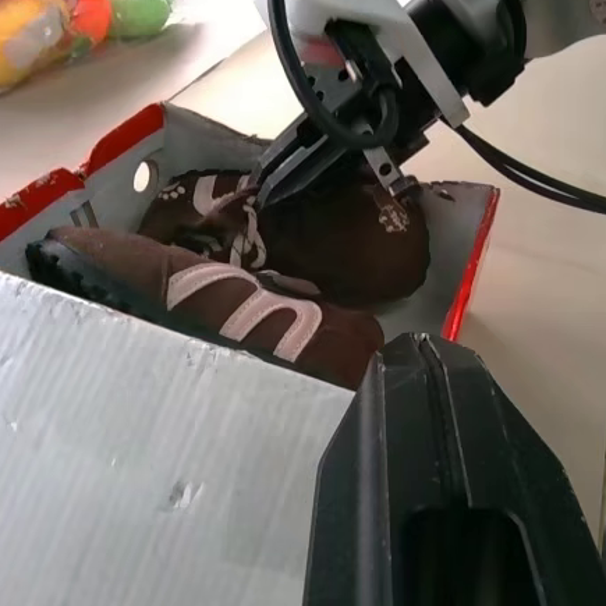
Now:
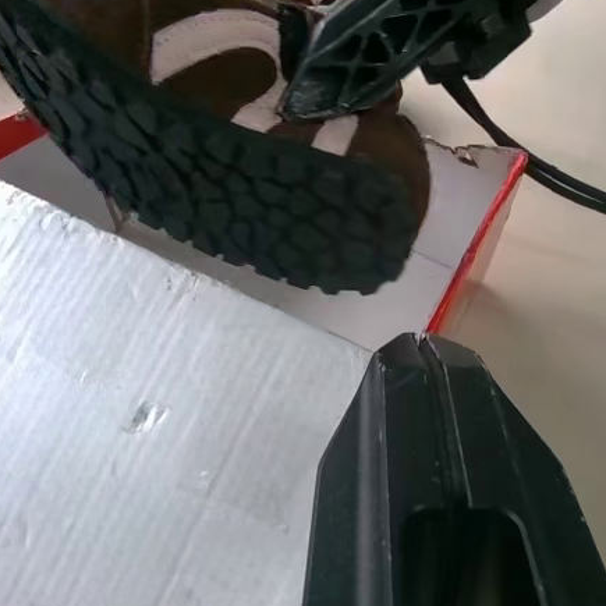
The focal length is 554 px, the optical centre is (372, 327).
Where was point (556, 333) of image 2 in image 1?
[542, 356]
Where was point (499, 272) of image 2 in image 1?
[488, 298]
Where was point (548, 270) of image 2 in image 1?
[536, 296]
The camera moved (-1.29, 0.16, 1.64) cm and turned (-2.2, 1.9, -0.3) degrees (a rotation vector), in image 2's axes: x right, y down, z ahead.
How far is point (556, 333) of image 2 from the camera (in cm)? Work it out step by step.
Same point in image 1: (542, 356)
Lens distortion: small
With the camera's turn undone = (542, 356) rotated by (2.2, -1.9, 0.3) degrees = (522, 335)
Parallax in x = 522 - 556 = -34 px
Pixels from centre = 522 - 372 = 150 px
Depth = (focal length · move right - pixels from centre · move ahead) / parallax = (554 · (-1.29) - 150 · 1.64) / (-34) = (-714.66 - 246) / (-34) = -960.66 / (-34) = 28.3 cm
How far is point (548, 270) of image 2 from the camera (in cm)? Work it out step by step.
Same point in image 1: (536, 296)
Lens distortion: small
With the camera's turn undone = (536, 296) rotated by (2.2, -1.9, 0.3) degrees = (517, 276)
Parallax in x = 517 - 548 = -31 px
Pixels from centre = 517 - 372 = 145 px
Depth = (focal length · move right - pixels from centre · move ahead) / parallax = (554 · (-1.29) - 145 · 1.64) / (-31) = (-714.66 - 237.8) / (-31) = -952.46 / (-31) = 30.7 cm
